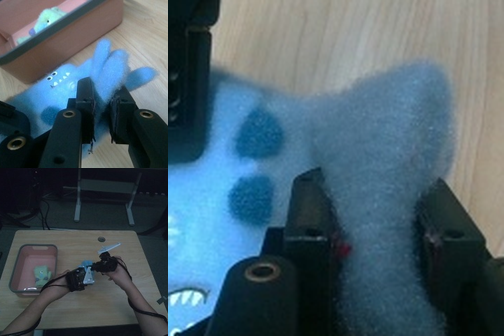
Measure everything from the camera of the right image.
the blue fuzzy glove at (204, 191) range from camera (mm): 116
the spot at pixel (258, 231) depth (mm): 104
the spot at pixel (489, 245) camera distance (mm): 206
